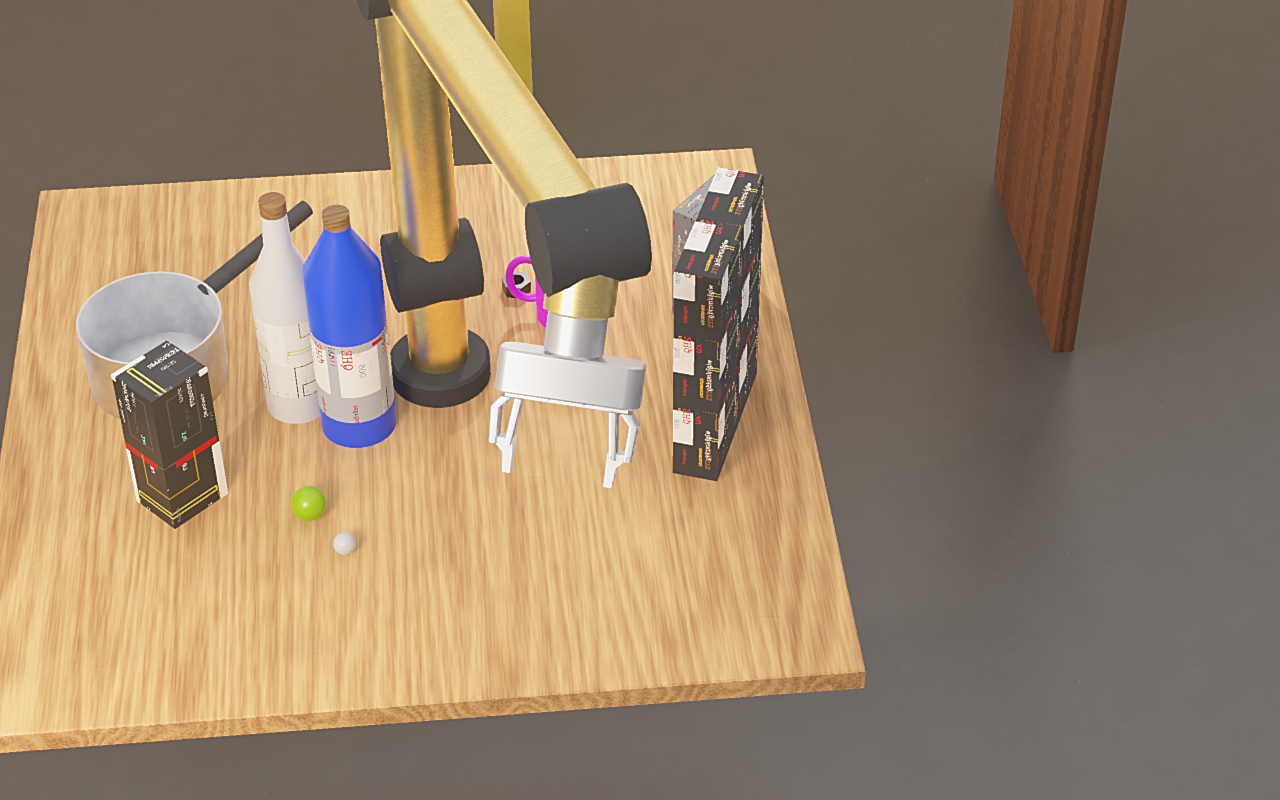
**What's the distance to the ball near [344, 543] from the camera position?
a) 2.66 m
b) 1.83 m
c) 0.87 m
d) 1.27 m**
a

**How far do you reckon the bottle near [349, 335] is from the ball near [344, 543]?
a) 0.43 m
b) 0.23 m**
b

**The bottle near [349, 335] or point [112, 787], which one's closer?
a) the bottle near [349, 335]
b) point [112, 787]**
a

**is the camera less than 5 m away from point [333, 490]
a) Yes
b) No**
a

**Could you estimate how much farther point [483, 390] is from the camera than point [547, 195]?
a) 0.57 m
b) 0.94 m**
a

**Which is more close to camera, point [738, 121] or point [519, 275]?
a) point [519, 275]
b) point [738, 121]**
a

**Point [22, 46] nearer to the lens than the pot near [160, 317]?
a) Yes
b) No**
b

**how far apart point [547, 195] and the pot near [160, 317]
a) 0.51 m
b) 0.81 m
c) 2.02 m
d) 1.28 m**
b

